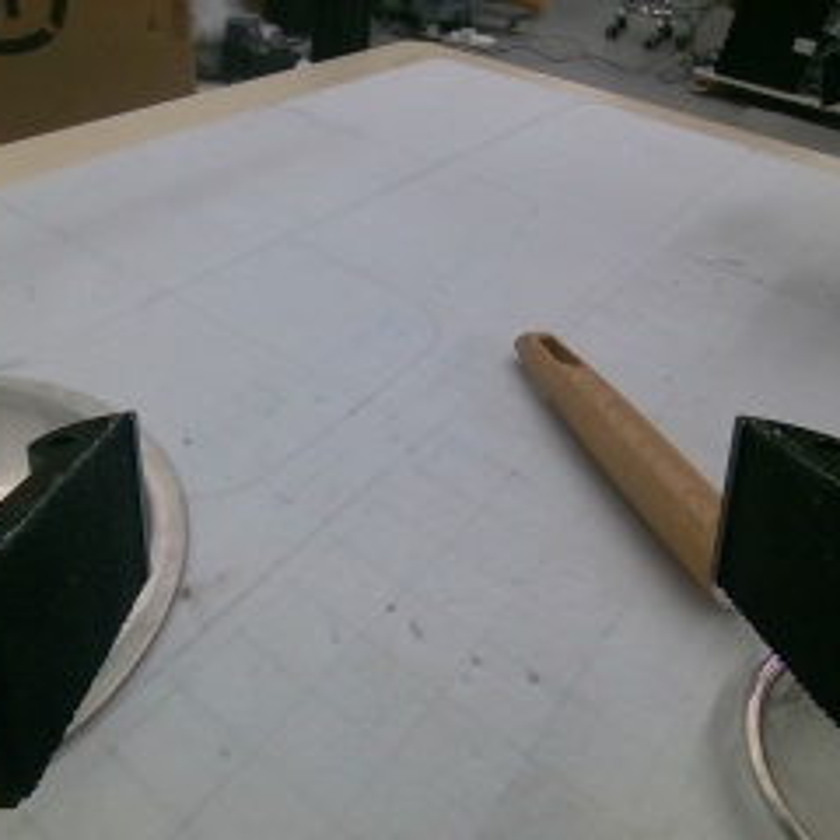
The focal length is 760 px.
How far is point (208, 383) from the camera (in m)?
0.263
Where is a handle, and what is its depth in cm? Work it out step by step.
Pixel: (621, 449)
Edge pixels: (605, 474), (655, 431)
Size in pixels = √((655 − 605)² + (474 − 431)²) = 66 px
Actual size ≈ 2.0 cm
Depth = focal length × actual size / size in pixels = 760 × 2.0 / 66 = 23.0 cm
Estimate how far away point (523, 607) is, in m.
0.203
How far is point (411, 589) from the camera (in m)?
0.204
